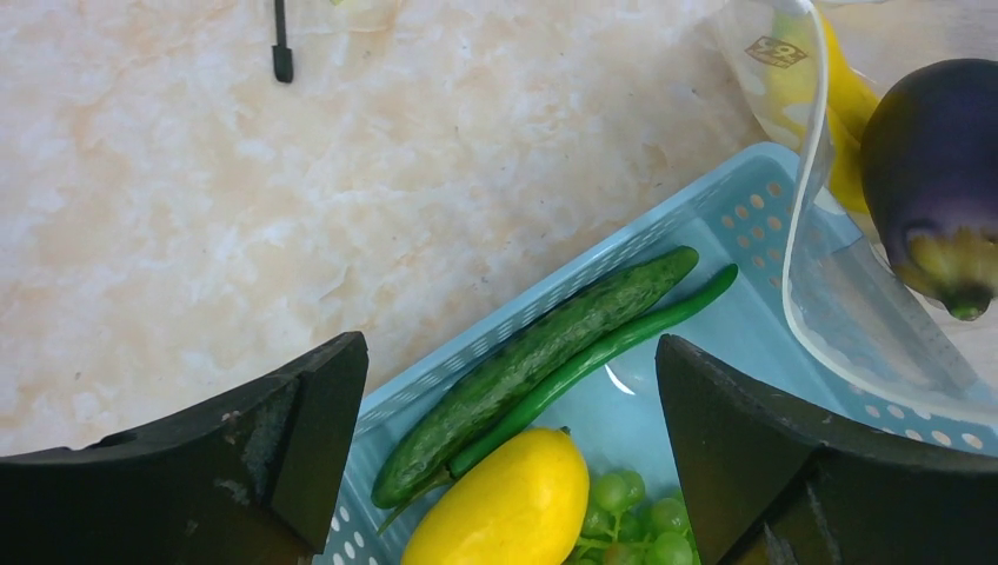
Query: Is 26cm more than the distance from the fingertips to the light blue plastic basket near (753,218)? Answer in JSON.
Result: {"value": true}
